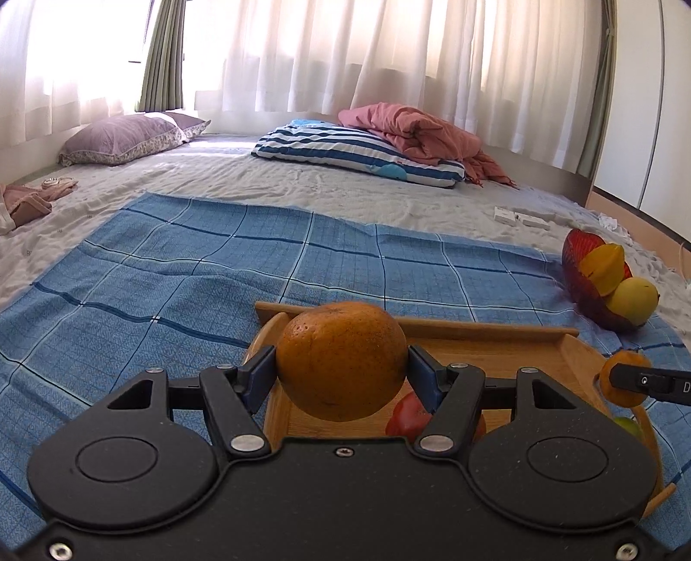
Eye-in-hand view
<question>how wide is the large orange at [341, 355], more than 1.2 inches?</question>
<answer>Yep</answer>
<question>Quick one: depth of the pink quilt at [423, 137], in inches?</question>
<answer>About 38.4 inches</answer>
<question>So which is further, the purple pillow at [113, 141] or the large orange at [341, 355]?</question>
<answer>The purple pillow</answer>
